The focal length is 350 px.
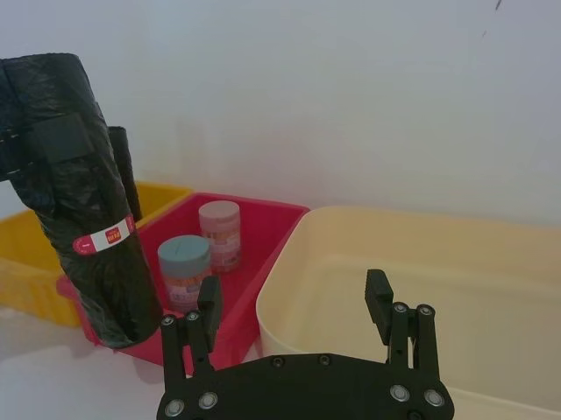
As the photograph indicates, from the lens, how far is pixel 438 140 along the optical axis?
1.343ft

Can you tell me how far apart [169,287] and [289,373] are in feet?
0.81

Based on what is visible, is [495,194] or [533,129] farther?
[495,194]

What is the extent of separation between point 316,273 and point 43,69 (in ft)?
1.15

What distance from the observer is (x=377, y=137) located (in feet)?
1.44

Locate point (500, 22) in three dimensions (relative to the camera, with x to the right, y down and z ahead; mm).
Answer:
(217, -188, 340)

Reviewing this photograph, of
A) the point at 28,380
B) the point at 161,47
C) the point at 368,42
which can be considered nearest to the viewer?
the point at 28,380

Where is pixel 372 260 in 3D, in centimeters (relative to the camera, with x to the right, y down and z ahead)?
(11.7, 6.5, 44.4)

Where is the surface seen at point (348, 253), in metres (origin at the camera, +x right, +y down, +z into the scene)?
(0.087, 0.057, 0.453)

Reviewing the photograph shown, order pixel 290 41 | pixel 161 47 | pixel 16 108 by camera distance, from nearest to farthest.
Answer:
1. pixel 16 108
2. pixel 290 41
3. pixel 161 47

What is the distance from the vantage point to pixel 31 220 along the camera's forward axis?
0.45m

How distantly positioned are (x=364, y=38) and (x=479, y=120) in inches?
6.27

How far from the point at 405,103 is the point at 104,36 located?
1.476 ft

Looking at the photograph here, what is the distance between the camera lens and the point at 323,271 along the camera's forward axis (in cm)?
43.7

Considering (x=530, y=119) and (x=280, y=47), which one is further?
(x=280, y=47)

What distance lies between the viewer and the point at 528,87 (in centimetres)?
35.5

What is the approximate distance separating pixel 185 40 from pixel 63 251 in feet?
1.32

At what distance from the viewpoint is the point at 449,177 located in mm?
425

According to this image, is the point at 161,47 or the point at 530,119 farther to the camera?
the point at 161,47

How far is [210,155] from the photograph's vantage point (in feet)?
1.77

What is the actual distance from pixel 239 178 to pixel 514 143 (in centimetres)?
36.3

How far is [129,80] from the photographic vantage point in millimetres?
535

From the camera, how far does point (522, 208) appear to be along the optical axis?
0.41 metres
